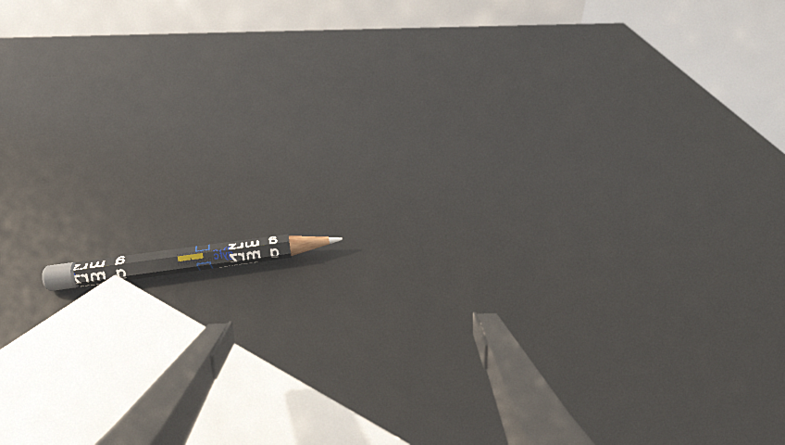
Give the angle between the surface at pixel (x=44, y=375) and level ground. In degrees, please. About 0°
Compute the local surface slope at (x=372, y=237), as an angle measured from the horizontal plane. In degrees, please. About 0°
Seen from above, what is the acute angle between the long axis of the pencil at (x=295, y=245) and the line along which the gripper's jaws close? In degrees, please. About 11°
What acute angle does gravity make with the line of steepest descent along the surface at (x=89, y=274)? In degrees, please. About 30°
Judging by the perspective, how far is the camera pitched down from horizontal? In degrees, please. About 37°
